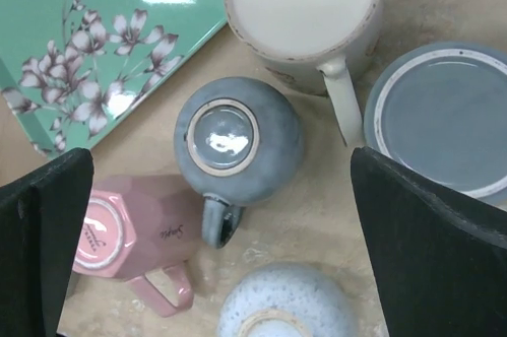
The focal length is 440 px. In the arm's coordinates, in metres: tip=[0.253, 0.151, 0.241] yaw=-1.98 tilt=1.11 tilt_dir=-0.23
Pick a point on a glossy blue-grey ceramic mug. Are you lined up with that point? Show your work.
Glossy blue-grey ceramic mug: at (231, 139)
Spot straight below the gripper: (318, 178)
Error right in the picture ≈ -0.045 m
Error up in the picture ≈ 0.024 m
Picture right, in the arm's axes = (cos(yaw), sin(yaw)) = (cos(-1.98), sin(-1.98)) = (-0.398, -0.917)
Picture up, in the arm's axes = (-sin(yaw), cos(yaw)) = (0.917, -0.398)
Move = error right × picture right + error up × picture up = -0.045 × (-0.398, -0.917) + 0.024 × (0.917, -0.398) = (0.040, 0.032) m
Target = tip + move = (0.253, 0.151) + (0.040, 0.032) = (0.293, 0.183) m
Length of the move = √(0.040² + 0.032²) = 0.051 m
Lined up (within 0.02 m)? 0.051 ≥ 0.02, so no
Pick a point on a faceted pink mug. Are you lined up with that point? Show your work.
Faceted pink mug: at (137, 231)
Spot straight below the gripper: (318, 178)
Error right in the picture ≈ -0.106 m
Error up in the picture ≈ -0.037 m
Picture right, in the arm's axes = (cos(yaw), sin(yaw)) = (cos(-1.98), sin(-1.98)) = (-0.398, -0.917)
Picture up, in the arm's axes = (-sin(yaw), cos(yaw)) = (0.917, -0.398)
Move = error right × picture right + error up × picture up = -0.106 × (-0.398, -0.917) + (-0.037) × (0.917, -0.398) = (0.008, 0.112) m
Target = tip + move = (0.253, 0.151) + (0.008, 0.112) = (0.261, 0.263) m
Length of the move = √(0.008² + 0.112²) = 0.112 m
Lined up (within 0.02 m)? 0.112 ≥ 0.02, so no
